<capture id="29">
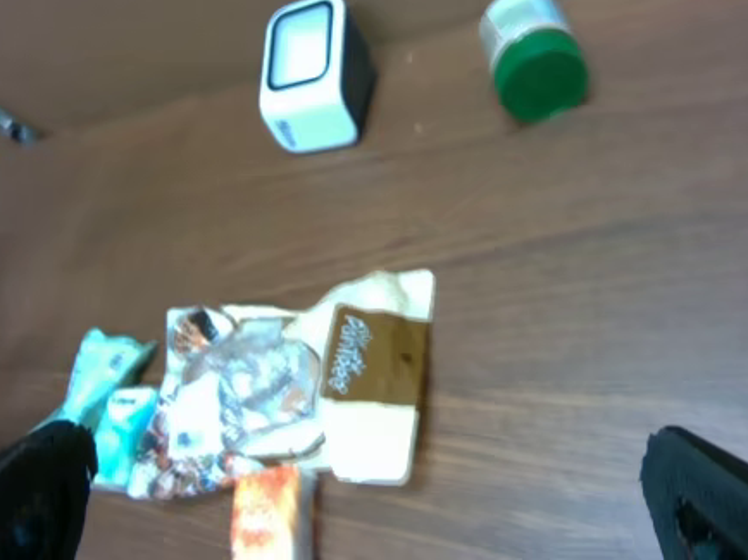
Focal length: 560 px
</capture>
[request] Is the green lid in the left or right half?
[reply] right
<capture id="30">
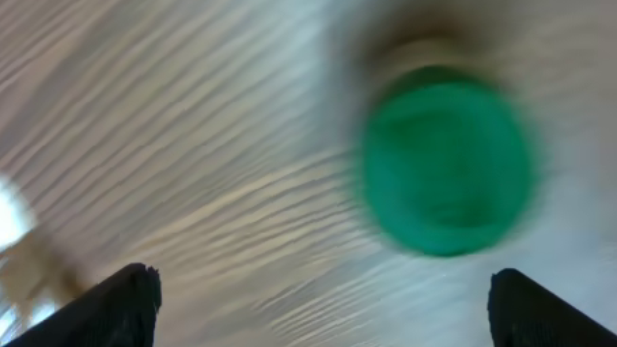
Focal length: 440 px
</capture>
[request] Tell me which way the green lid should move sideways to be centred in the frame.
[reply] left
